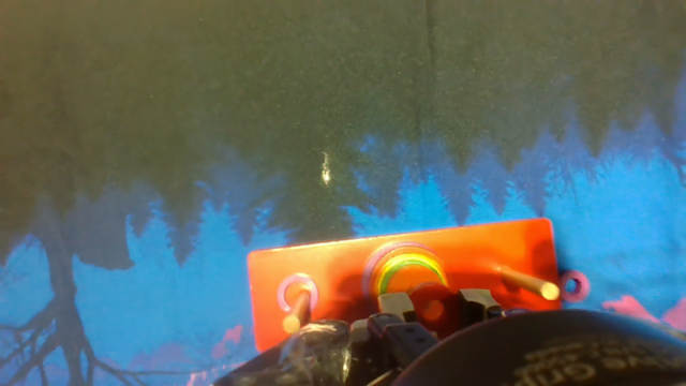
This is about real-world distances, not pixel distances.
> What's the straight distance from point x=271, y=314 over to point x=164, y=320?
~0.065 metres
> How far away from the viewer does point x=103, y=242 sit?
~0.289 metres
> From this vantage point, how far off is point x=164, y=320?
~0.289 metres
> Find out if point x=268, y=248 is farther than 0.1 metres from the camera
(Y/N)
Y
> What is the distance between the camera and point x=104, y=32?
~0.292 metres
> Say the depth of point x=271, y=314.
~0.281 metres
